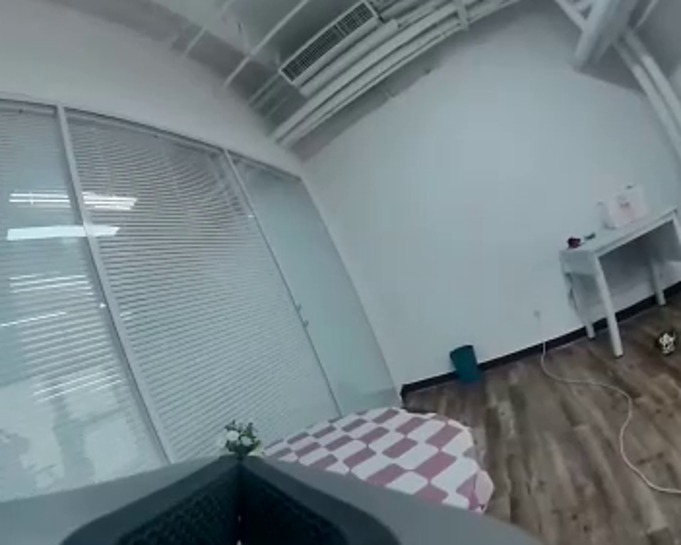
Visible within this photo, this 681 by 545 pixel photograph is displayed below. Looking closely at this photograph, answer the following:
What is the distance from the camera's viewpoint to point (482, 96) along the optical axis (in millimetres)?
2525

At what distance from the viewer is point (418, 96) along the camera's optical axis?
2.71m

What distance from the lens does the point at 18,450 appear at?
1.105 ft

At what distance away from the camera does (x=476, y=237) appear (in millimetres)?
2615

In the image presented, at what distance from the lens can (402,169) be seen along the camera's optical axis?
2784 mm

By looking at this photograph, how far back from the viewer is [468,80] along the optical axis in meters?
2.55

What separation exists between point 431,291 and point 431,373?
2.502 ft

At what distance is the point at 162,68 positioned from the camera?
1.66 metres

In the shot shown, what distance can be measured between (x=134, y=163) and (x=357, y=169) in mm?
2159

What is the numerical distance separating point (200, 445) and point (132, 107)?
1711 millimetres

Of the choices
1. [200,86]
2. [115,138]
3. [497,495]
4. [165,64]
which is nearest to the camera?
[115,138]

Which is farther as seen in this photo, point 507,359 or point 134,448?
point 507,359

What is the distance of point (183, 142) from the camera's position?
1.52 metres

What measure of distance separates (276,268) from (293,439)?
103.8cm

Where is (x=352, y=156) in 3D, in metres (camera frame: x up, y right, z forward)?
(1.150, 0.147, 2.928)

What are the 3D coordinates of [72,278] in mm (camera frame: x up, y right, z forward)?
(8, -825, 666)

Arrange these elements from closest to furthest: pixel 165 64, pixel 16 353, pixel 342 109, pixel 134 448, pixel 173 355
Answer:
pixel 16 353
pixel 134 448
pixel 173 355
pixel 165 64
pixel 342 109

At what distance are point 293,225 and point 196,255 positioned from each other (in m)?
1.08

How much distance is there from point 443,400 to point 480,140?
2234 mm

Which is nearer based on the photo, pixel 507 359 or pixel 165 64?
pixel 165 64

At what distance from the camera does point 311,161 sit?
3061mm

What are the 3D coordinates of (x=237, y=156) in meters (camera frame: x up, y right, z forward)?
(0.867, -0.701, 1.989)

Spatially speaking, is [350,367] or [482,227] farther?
[482,227]
